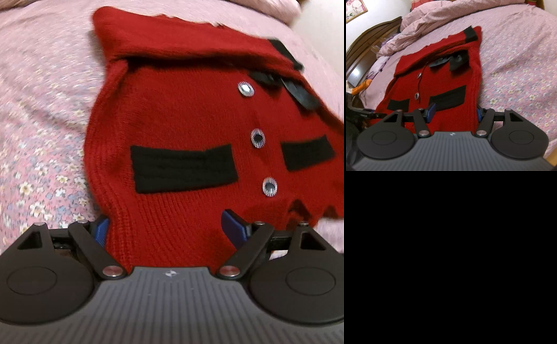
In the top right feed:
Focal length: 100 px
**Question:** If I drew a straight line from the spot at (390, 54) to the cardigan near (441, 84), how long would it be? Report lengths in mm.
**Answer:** Roughly 1117 mm in a straight line.

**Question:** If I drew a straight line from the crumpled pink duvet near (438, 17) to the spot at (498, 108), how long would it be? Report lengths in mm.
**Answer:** Roughly 827 mm in a straight line.

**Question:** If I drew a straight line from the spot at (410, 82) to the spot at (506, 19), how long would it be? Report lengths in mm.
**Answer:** Roughly 502 mm in a straight line.

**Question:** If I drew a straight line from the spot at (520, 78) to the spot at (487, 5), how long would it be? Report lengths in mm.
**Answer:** Roughly 730 mm in a straight line.

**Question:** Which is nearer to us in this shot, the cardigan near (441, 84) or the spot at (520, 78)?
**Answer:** the spot at (520, 78)

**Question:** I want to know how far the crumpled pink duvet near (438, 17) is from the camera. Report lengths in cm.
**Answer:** Estimated at 69.2 cm.

